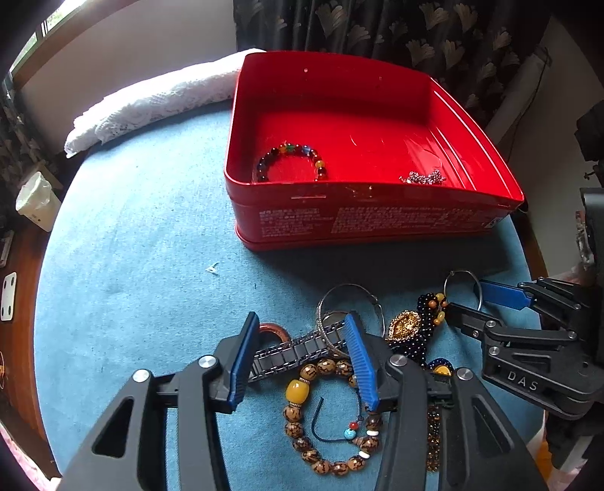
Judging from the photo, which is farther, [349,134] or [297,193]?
[349,134]

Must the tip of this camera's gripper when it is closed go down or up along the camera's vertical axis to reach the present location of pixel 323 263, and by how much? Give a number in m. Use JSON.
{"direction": "up", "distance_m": 0.030}

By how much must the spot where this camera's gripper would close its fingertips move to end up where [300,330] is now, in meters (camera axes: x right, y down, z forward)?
(-0.001, 0.012, 0.012)

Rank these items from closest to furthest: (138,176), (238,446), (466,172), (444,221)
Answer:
(238,446), (444,221), (138,176), (466,172)

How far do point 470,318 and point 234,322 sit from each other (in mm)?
162

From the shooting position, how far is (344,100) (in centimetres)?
25.7

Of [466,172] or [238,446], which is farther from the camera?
[466,172]

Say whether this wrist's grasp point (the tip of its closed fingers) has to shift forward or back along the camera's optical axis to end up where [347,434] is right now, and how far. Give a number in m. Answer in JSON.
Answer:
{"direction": "back", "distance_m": 0.019}

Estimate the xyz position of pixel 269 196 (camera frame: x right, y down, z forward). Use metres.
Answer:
(-0.016, -0.029, 0.108)

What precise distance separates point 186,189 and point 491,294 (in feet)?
0.923

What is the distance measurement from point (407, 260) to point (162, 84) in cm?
36.3

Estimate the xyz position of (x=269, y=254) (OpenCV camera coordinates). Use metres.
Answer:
(-0.023, -0.002, 0.162)

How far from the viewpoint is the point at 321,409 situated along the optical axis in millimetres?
123

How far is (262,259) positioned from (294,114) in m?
0.183

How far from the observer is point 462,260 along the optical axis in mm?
176

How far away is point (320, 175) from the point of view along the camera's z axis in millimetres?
187

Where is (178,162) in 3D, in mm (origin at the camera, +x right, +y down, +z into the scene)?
(-122, -94, 192)

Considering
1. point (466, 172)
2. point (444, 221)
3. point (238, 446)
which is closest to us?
point (238, 446)

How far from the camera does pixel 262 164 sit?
188mm

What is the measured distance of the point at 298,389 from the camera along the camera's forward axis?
0.120 m

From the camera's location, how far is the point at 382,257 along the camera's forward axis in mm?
169

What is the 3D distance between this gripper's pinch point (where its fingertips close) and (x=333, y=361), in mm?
35

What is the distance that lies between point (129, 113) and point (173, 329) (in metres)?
0.272

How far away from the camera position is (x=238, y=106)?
0.477ft

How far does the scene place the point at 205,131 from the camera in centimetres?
21.2

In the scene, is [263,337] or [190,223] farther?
[190,223]

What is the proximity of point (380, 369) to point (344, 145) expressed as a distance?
21.3cm
